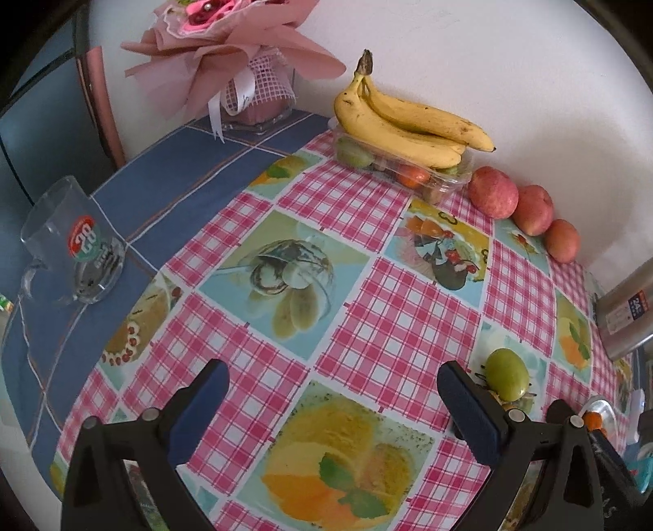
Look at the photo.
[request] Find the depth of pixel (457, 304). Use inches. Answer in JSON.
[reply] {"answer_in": 8.8}
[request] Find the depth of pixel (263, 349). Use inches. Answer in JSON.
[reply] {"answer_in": 7.2}
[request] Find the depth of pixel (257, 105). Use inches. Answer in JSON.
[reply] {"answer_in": 11.8}
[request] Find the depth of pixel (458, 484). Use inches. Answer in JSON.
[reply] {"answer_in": 5.6}
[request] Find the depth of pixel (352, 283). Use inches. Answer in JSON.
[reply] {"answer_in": 8.7}
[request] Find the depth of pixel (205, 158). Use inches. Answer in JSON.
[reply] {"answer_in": 11.7}
